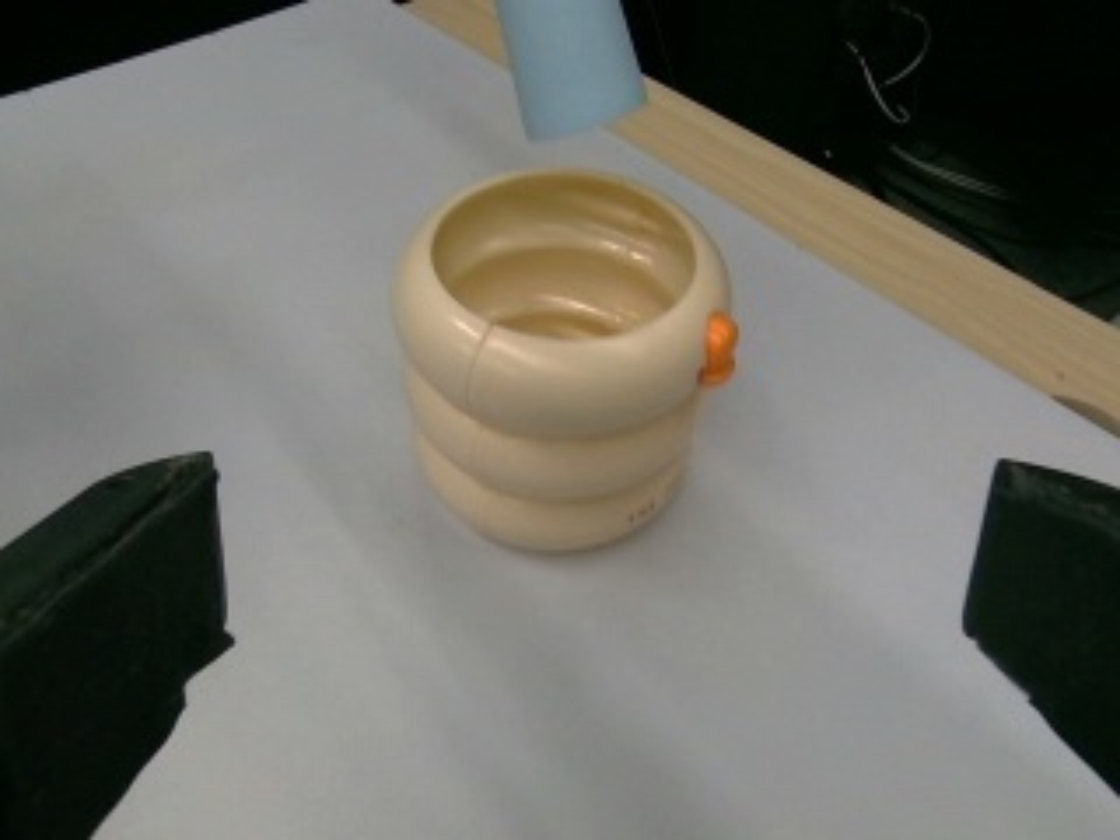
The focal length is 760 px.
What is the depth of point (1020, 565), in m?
0.08
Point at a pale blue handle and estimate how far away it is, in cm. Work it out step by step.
Location: (572, 57)
Endpoints: (512, 72), (631, 45)
Span in the image = √((631 - 512)² + (72 - 45)²) = 122 px
Real span ≈ 2.8 cm
Depth = focal length × real span / span in the image = 760 × 2.8 / 122 = 17.4 cm
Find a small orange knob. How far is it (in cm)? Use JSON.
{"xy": [722, 337], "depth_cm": 21.2}
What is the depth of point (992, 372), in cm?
32.6
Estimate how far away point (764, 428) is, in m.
0.31
